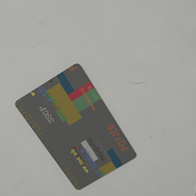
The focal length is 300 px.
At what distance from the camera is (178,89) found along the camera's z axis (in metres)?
0.223

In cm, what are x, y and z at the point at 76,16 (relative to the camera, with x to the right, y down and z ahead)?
(-1.4, -5.4, 19.6)

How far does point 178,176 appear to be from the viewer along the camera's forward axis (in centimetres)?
24.5

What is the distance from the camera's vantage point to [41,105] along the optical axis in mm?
210

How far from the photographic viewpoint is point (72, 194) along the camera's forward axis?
0.774ft

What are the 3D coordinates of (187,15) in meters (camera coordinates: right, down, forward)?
(0.060, -0.055, 0.208)

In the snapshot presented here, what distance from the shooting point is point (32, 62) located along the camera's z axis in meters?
0.200

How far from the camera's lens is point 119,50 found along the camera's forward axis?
0.208 metres

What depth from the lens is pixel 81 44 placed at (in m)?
0.202

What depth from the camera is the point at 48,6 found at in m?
0.191

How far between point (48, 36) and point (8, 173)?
107 millimetres

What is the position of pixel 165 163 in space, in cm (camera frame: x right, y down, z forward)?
(5.1, 5.0, 24.0)

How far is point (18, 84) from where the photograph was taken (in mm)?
204
